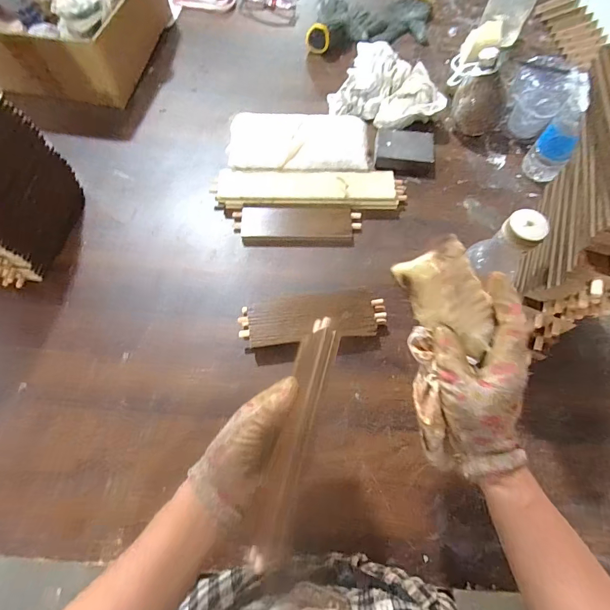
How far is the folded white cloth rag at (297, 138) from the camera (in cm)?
63.7
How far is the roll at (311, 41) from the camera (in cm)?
76.1
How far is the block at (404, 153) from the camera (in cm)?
65.5
